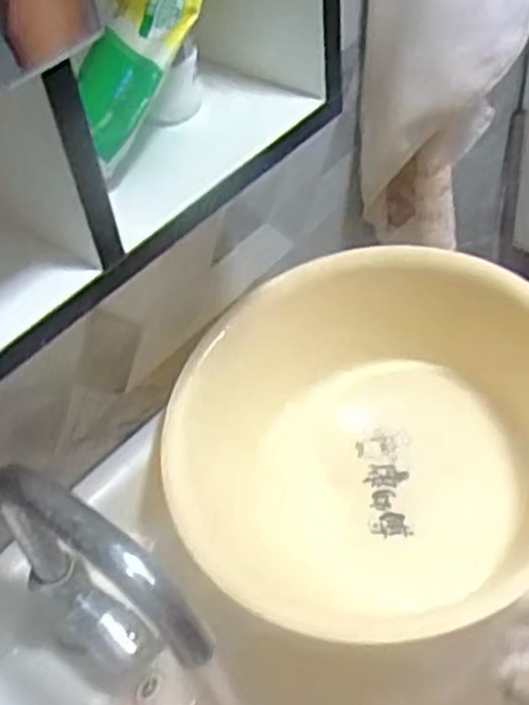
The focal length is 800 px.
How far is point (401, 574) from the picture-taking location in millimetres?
602

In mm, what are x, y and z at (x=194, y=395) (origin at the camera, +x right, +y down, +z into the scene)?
(-56, 35, 643)

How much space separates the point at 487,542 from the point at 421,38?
15.47 inches

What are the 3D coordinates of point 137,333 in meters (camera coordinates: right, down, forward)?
(-0.098, -0.014, 0.617)

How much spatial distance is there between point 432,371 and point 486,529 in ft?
0.47

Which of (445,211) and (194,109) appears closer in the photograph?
(194,109)

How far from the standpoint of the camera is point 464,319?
25.54 inches

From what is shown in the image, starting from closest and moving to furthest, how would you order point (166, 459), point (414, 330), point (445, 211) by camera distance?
point (166, 459) → point (414, 330) → point (445, 211)

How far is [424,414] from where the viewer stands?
678 mm

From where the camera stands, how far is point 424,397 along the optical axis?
685mm

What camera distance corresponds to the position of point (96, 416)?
0.62 metres

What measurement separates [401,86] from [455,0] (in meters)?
0.07

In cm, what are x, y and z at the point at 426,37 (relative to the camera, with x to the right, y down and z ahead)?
(12.4, -24.1, 63.6)

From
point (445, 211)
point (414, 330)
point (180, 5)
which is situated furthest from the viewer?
point (445, 211)

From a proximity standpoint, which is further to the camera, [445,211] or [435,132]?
[445,211]

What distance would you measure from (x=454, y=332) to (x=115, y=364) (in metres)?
0.28

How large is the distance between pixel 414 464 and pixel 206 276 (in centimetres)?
23.2

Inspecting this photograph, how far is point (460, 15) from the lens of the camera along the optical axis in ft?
2.07

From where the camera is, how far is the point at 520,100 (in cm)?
97.7

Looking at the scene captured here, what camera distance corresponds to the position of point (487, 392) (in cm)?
66.7

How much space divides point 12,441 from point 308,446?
0.24 metres

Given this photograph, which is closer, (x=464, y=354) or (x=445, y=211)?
(x=464, y=354)

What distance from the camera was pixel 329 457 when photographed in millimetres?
665
